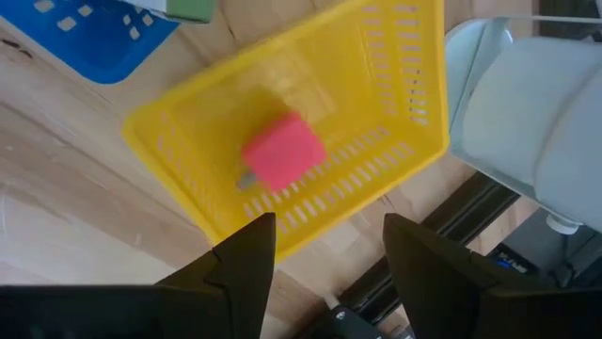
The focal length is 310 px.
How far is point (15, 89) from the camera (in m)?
0.136
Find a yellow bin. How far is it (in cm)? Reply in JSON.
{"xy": [346, 94], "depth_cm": 21.0}
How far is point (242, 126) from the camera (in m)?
0.188
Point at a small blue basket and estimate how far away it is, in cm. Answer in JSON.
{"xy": [94, 38], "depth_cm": 9.2}
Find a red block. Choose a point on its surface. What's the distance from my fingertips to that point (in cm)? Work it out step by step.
Where the fingertips would meet: at (331, 223), depth ~ 10.9 cm
Red block: at (281, 154), depth ~ 16.7 cm
Ahead = object depth - fingertip depth = 16.7 - 10.9 = 5.8 cm
Right of the fingertips ~ -2.2 cm
Down from the fingertips ~ -2.8 cm
Total distance = sqrt(ahead**2 + right**2 + down**2) = sqrt(5.8**2 + (-2.2)**2 + (-2.8)**2) = 6.8 cm
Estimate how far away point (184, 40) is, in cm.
15.5
